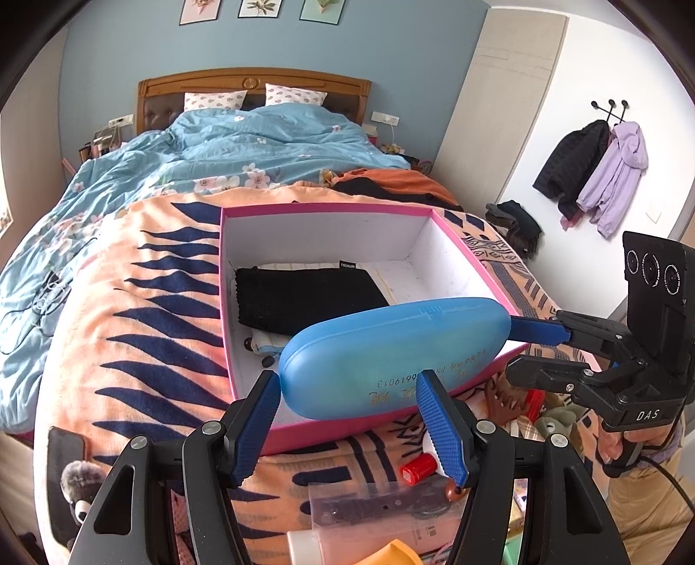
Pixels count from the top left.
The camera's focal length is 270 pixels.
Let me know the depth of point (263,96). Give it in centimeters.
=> 137.3 centimeters
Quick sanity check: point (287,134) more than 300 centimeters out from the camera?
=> no
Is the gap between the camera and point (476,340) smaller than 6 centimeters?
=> no
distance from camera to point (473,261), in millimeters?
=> 316 millimeters
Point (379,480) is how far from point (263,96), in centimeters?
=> 209.6 centimeters
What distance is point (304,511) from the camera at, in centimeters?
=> 18.7 centimeters
